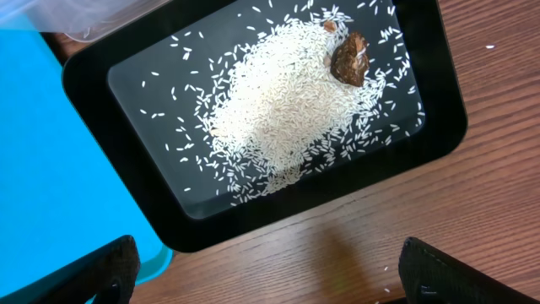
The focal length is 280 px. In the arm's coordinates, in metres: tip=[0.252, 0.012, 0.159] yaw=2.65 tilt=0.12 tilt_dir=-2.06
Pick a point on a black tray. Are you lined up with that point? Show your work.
Black tray: pixel (188, 235)
Where the gripper would land: (268, 135)
Error right in the image ~ -0.077 m
Error up in the image ~ -0.096 m
Image right, in the arm's axes = (cos(yaw), sin(yaw)) = (cos(2.65), sin(2.65)) = (-0.882, 0.472)
Image up, in the arm's axes = (-sin(yaw), cos(yaw)) = (-0.472, -0.882)
Move = error right * image right + error up * image up = -0.077 * (-0.882, 0.472) + (-0.096) * (-0.472, -0.882) = (0.113, 0.048) m
Goal = tip + move = (0.252, 0.012) + (0.113, 0.048) = (0.365, 0.060) m
Length of the move = sqrt(0.113**2 + 0.048**2) = 0.123 m
Lined up (within 0.02 m)? 0.123 >= 0.02, so no
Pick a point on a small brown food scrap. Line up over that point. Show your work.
Small brown food scrap: pixel (349, 66)
Where the gripper would land: (268, 135)
Error right in the image ~ 0.060 m
Error up in the image ~ 0.060 m
Image right, in the arm's axes = (cos(yaw), sin(yaw)) = (cos(2.65), sin(2.65)) = (-0.882, 0.472)
Image up, in the arm's axes = (-sin(yaw), cos(yaw)) = (-0.472, -0.882)
Move = error right * image right + error up * image up = 0.060 * (-0.882, 0.472) + 0.060 * (-0.472, -0.882) = (-0.081, -0.025) m
Goal = tip + move = (0.252, 0.012) + (-0.081, -0.025) = (0.171, -0.013) m
Length of the move = sqrt((-0.081)**2 + (-0.025)**2) = 0.085 m
Lined up before moving (within 0.02 m)? 0.085 >= 0.02, so no
